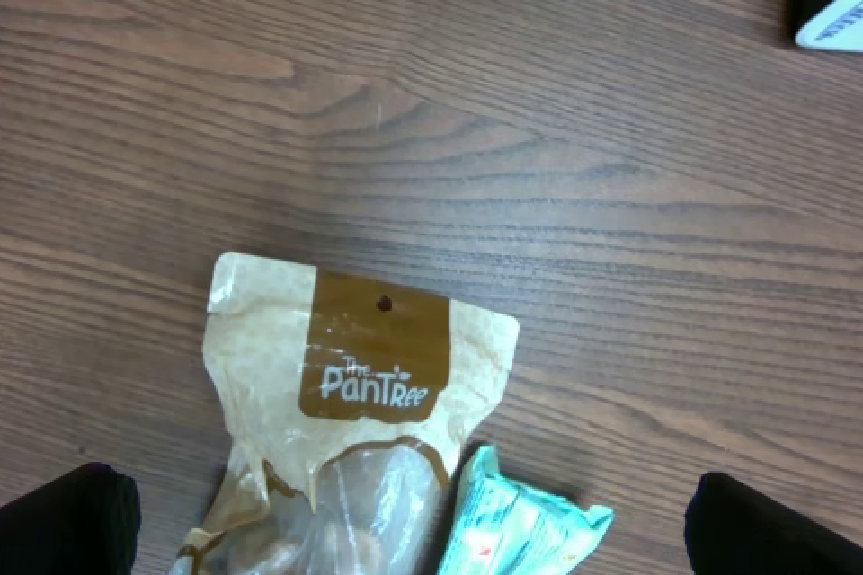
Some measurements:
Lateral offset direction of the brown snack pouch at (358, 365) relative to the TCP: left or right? Hmm, left.
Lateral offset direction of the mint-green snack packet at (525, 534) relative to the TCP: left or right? Hmm, right.
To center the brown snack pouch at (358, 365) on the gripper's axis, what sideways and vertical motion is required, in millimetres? Go 20 millimetres to the left and 68 millimetres down.
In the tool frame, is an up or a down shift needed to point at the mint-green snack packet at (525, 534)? It's down.
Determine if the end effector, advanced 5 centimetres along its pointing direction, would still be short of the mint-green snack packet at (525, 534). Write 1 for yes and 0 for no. 1
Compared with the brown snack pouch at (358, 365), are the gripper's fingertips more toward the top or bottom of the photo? The gripper's fingertips are closer to the bottom edge than the brown snack pouch at (358, 365).
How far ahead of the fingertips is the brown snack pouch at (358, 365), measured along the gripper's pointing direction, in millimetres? The brown snack pouch at (358, 365): 143 millimetres.
